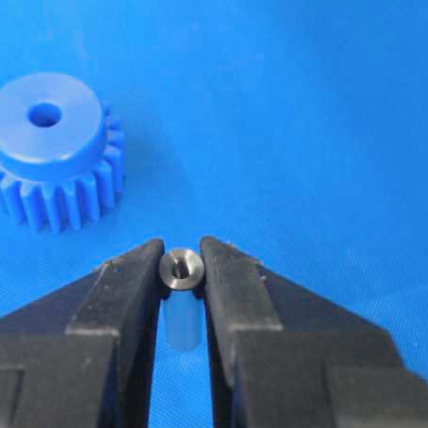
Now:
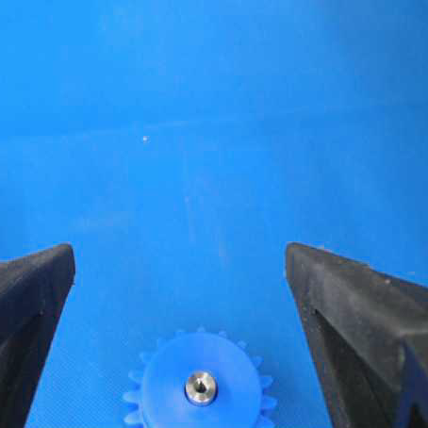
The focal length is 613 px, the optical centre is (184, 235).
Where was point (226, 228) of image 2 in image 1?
[84, 30]
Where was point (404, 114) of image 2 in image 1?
out of view
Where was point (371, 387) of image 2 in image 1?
on the gripper
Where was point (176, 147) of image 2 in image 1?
out of view
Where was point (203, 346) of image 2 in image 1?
[47, 84]
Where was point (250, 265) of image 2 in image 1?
[107, 57]
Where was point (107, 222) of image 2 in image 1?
out of view
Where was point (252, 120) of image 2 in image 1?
out of view
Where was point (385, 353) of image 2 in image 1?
on the gripper
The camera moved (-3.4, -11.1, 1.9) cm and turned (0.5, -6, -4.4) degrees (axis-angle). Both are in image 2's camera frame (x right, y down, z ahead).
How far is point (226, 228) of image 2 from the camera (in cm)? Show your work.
Same point in image 1: (84, 30)
Lens distortion: small
With the camera's turn undone = (84, 30) rotated by (-0.5, 6, 4.4) degrees = (165, 33)
Disparity in y = 33 − 228 = -195 px
Pixels from centre = 33 − 235 = -202 px
Depth = (focal length × move down − pixels from centre × move ahead) ÷ disparity = (613 × (-11.1) − (-202) × 1.9) ÷ (-195) = (-6804.3 − (-383.8)) ÷ (-195) = -6420.5 ÷ (-195) = 32.9 cm
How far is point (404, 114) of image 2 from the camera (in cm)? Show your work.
Same point in image 1: out of view, so can't triangulate
Depth by eye ≈ 37.4 cm
